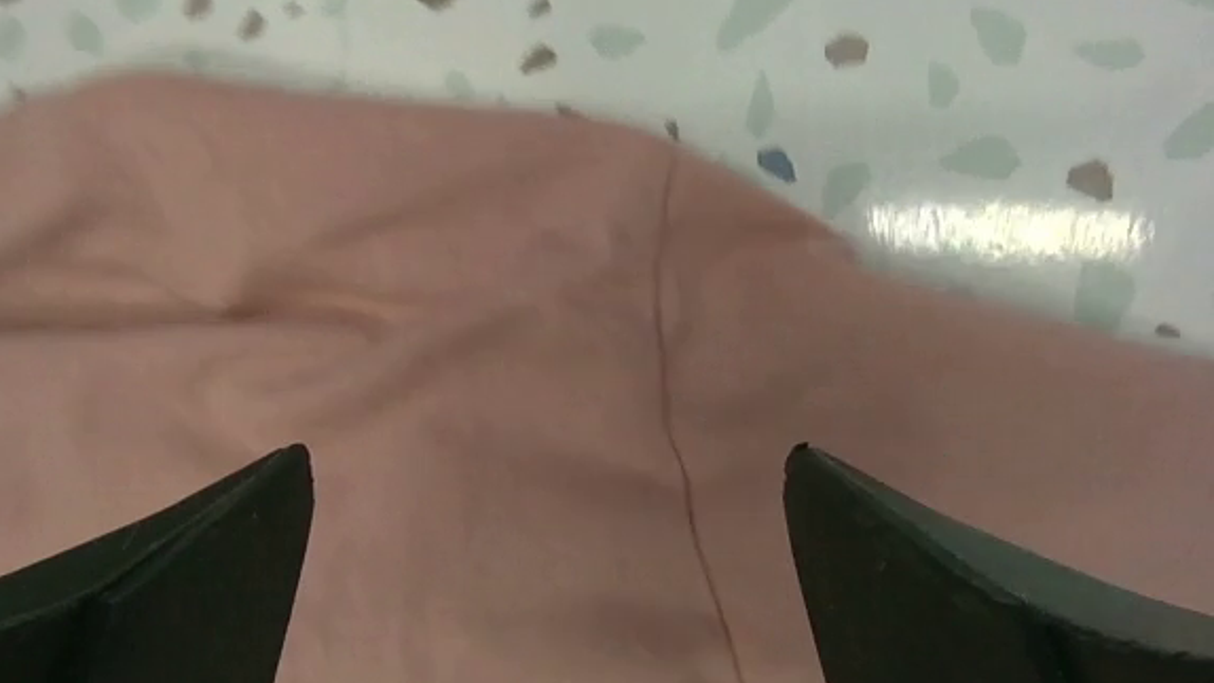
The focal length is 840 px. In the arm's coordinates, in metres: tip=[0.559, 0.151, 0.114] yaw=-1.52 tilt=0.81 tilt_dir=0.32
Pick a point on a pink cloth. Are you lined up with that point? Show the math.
Pink cloth: at (548, 345)
Spot straight below the gripper: (631, 405)
Offset right in the image ≈ -0.023 m
Offset up in the image ≈ 0.016 m
Image right, in the arm's axes = (cos(yaw), sin(yaw)) = (cos(-1.52), sin(-1.52)) = (0.051, -0.999)
Image up, in the arm's axes = (-sin(yaw), cos(yaw)) = (0.999, 0.051)
Move = offset right × image right + offset up × image up = -0.023 × (0.051, -0.999) + 0.016 × (0.999, 0.051) = (0.015, 0.024) m
Target = tip + move = (0.559, 0.151) + (0.015, 0.024) = (0.574, 0.175) m
Distance to move = √(0.015² + 0.024²) = 0.028 m
Lined up (within 0.02 m)? 0.028 ≥ 0.02, so no
